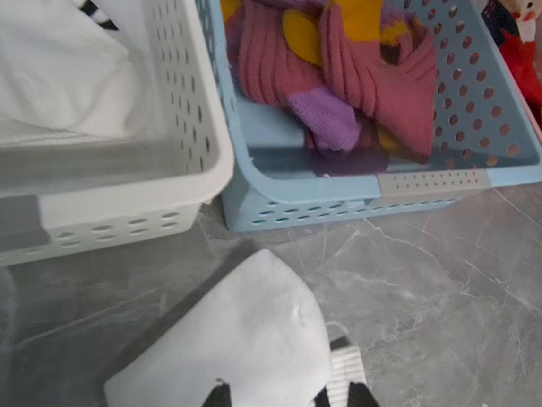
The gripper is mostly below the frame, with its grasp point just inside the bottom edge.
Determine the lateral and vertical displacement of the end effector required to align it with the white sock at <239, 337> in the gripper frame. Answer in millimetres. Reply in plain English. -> In the gripper frame, pointing the fingers straight at the white sock at <239, 337> calls for a shift of 31 mm left and 47 mm down.
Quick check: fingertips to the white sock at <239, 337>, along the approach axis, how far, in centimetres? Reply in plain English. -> Along the gripper's pointing direction, the white sock at <239, 337> lies ahead of the fingertips by 6.8 cm.
